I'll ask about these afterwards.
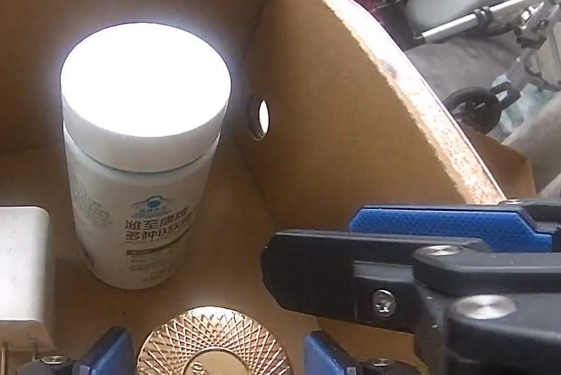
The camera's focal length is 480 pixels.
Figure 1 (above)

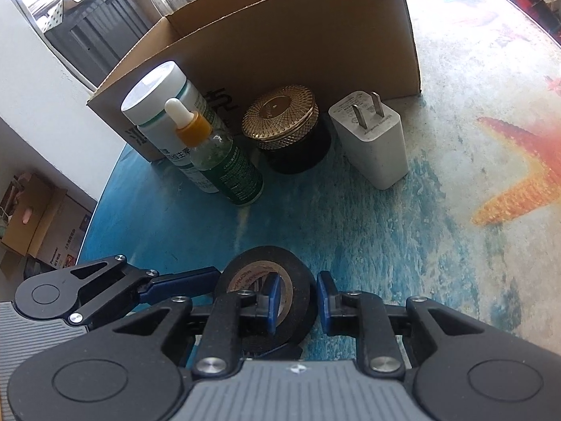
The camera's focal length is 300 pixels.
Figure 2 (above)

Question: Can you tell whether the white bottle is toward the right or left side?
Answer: left

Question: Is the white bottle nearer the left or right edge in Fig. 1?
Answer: left

